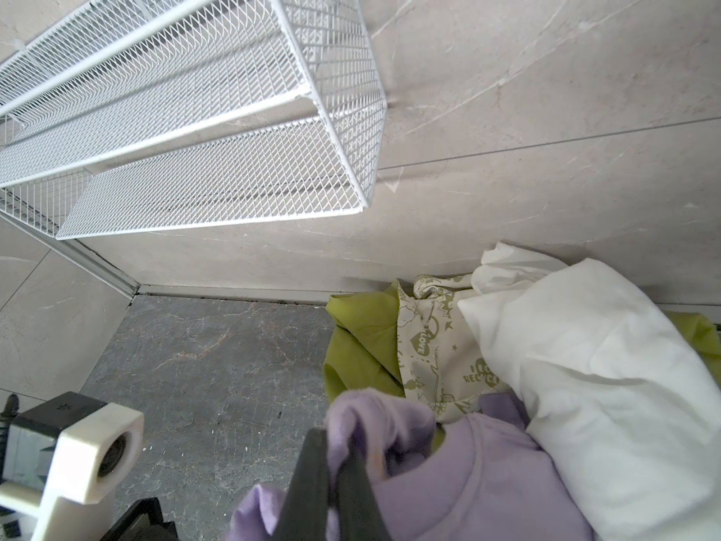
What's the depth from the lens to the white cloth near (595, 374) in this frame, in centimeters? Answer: Roughly 27.7 cm.
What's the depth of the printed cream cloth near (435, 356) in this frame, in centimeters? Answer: Roughly 37.6 cm.
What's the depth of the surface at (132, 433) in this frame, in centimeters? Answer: Roughly 14.6 cm.
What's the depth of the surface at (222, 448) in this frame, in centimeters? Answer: Roughly 43.9 cm.
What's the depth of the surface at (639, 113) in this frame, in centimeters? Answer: Roughly 24.4 cm.
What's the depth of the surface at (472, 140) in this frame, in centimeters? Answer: Roughly 28.1 cm.
